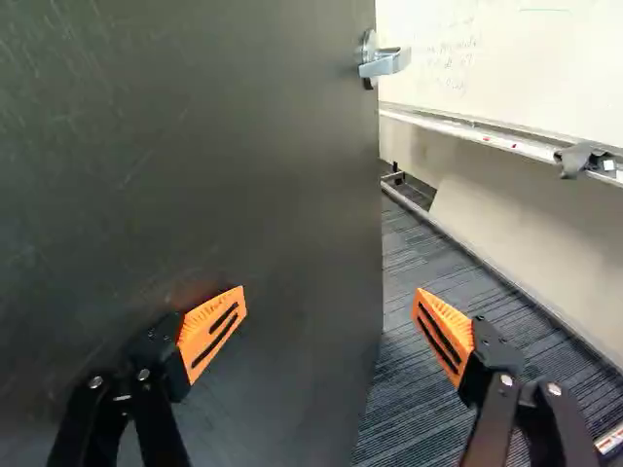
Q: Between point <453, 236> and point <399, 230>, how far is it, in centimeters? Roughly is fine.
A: 36 cm.
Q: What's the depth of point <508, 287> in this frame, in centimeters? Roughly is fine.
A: 113 cm.
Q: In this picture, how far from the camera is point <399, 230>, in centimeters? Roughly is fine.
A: 163 cm.
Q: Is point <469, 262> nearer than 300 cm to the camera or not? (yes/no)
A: Yes.
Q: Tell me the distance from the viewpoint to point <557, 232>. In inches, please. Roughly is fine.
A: 35 in.
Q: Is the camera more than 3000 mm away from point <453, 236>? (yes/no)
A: No.
